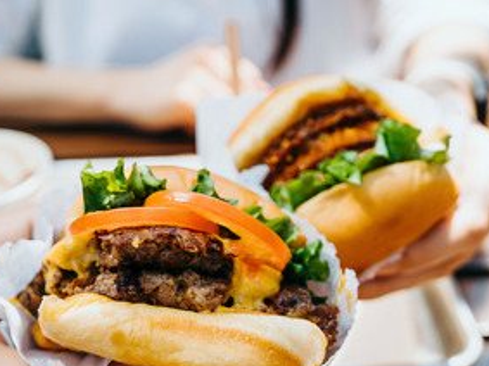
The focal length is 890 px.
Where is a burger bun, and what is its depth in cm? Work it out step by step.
Position in the image: (187, 340)
Endpoints: (38, 320), (322, 358)
Size in the image = √((322 - 38)² + (358 - 320)²) = 287 px
Physical size ≈ 9.5 cm
Depth = focal length · physical size / size in the image = 890 · 9.5 / 287 = 29.5 cm
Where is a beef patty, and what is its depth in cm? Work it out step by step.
Position in the image: (170, 275)
Endpoints: (45, 265), (336, 309)
Size in the image = √((336 - 45)² + (309 - 265)²) = 294 px
Physical size ≈ 10.6 cm
Depth = focal length · physical size / size in the image = 890 · 10.6 / 294 = 32.1 cm
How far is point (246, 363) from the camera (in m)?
0.29
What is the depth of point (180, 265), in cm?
32.2
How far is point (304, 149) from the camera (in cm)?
41.2
